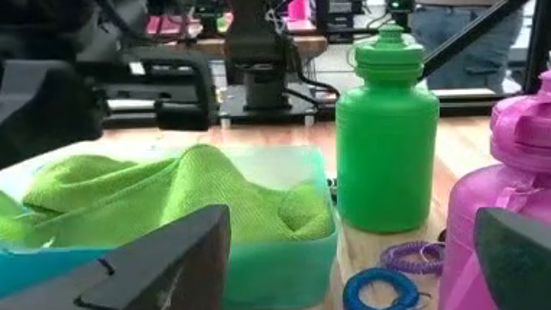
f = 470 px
The side of the image the bottle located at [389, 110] must move toward to reach the lime-green cloth located at [100, 199] is the left.
Looking at the image, the cap located at [389, 55] is positioned relative to the bottle in this vertical direction: up.
the on-screen vertical direction for getting the lime-green cloth located at [100, 199] to the cap located at [389, 55] is up
